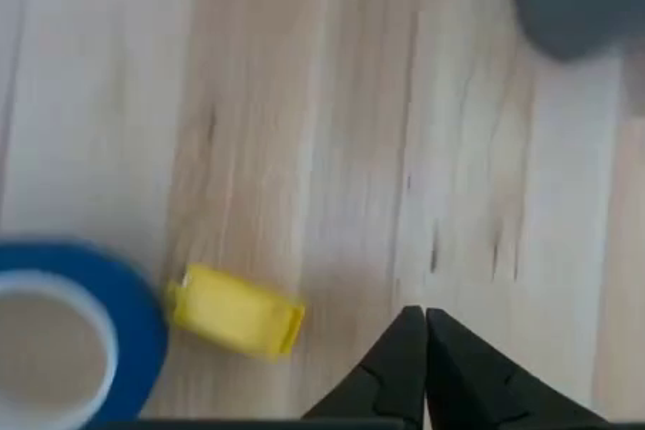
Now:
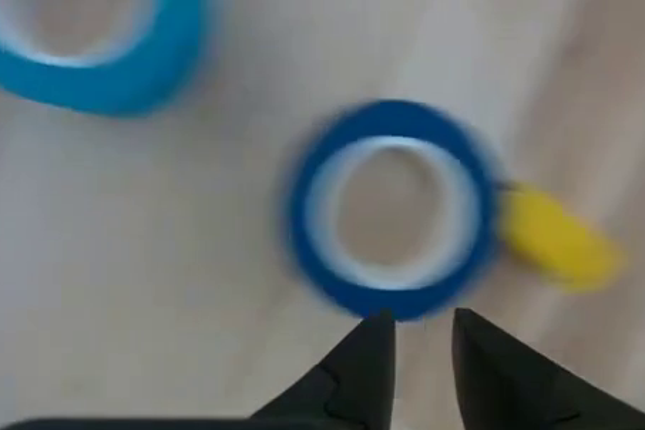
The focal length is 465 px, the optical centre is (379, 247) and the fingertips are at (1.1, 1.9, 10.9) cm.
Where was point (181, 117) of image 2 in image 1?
out of view
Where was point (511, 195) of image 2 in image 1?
[177, 288]
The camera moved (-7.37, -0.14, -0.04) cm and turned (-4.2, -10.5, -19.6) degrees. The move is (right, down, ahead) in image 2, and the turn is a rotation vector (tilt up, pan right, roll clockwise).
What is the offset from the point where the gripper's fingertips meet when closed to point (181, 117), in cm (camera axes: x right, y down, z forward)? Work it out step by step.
In image 1: out of view, so can't triangulate
Estimated depth ≈ 14.1 cm
Right of the camera = (x - centre x) · depth / focal length = (181 - 379) · 14.1 / 465 = -6.0 cm
Down from the camera = (y - centre y) · depth / focal length = (117 - 247) · 14.1 / 465 = -3.9 cm
Offset = (right, down, depth) - fingertips = (-6.0, -3.9, 14.1) - (1.1, 1.9, 10.9) = (-7.1, -5.8, 3.2) cm
Between the fingers? no
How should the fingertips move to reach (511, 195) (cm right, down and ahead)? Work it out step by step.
In image 1: (177, 288)
Lens distortion: small
Corrected for the turn = (177, 288) rotated by (4.2, 10.5, 19.6) degrees = (274, 201)
Shift in x = 274 - 511 = -237 px
Pixels from centre = 274 - 379 = -105 px
Depth = (focal length · move right - pixels from centre · move ahead) / shift = (465 · (-7.37) - (-105) · (-0.04)) / (-237) = (-3427.05 - 4.2) / (-237) = -3431.25 / (-237) = 14.5 cm
Right of the camera = (x - centre x) · depth / focal length = (511 - 379) · 14.5 / 465 = 4.1 cm
Down from the camera = (y - centre y) · depth / focal length = (195 - 247) · 14.5 / 465 = -1.6 cm
Offset = (right, down, depth) - fingertips = (4.1, -1.6, 14.5) - (1.1, 1.9, 10.9) = (3.0, -3.5, 3.6) cm
Between the fingers? no
